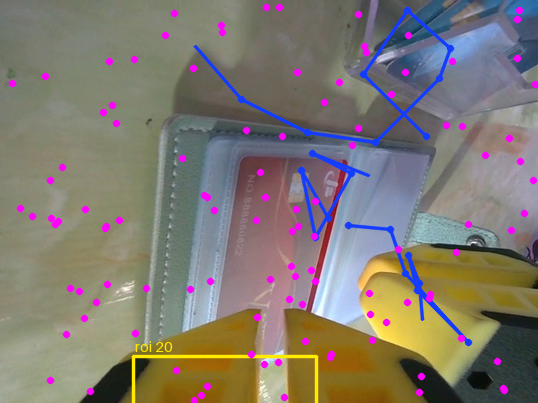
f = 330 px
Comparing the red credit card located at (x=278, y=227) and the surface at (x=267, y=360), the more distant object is the surface at (x=267, y=360).
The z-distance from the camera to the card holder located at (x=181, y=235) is ten centimetres.
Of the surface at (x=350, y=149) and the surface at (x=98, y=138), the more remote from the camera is the surface at (x=350, y=149).
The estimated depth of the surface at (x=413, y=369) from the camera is six centimetres.
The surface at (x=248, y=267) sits eleven centimetres from the camera.
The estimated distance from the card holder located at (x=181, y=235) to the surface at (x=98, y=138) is three centimetres.
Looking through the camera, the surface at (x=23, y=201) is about seven centimetres away.
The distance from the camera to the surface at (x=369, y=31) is twelve centimetres.
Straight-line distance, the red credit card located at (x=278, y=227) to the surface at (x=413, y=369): six centimetres.
